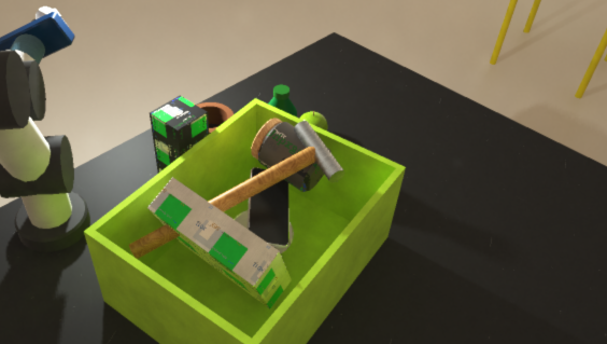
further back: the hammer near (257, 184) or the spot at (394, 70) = spot at (394, 70)
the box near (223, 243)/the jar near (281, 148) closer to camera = box
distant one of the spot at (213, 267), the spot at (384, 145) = spot at (384, 145)
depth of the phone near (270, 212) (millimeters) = 908
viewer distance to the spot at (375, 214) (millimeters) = 888
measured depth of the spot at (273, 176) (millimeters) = 858
